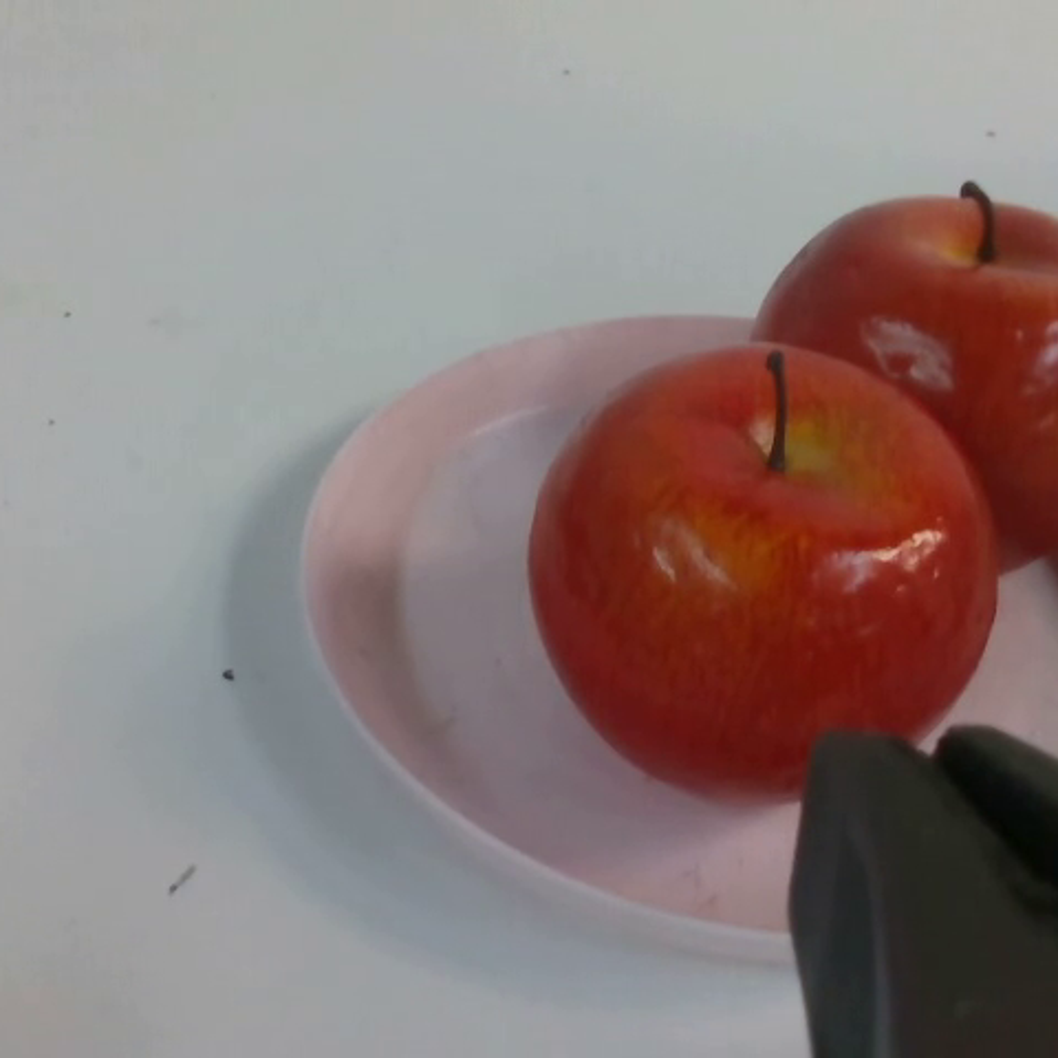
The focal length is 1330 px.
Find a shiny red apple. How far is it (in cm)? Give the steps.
Location: (765, 549)
Endpoints: (552, 658), (969, 468)
Size in the image = √((969 − 552)² + (658 − 468)²) = 458 px
Physical size ≈ 7.4 cm
Depth = focal length × physical size ÷ size in the image = 1330 × 7.4 ÷ 458 = 21.5 cm
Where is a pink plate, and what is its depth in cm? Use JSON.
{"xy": [422, 508], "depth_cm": 31.1}
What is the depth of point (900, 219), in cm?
26.4
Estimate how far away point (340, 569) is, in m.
0.288
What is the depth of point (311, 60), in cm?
51.7
